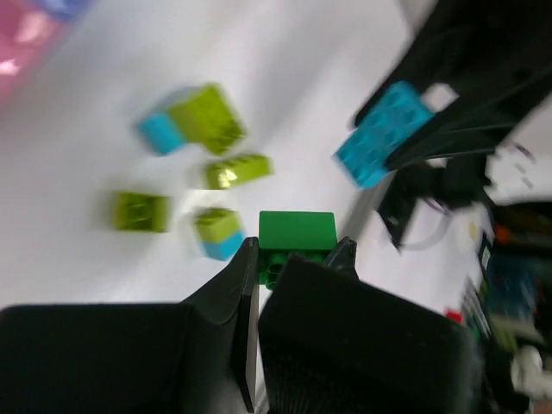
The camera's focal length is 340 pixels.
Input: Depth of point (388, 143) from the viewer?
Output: Roughly 20.4 cm
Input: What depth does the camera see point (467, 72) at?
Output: Roughly 21.5 cm
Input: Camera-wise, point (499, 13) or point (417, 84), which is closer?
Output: Point (499, 13)
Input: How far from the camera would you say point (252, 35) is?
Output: Roughly 36.2 cm
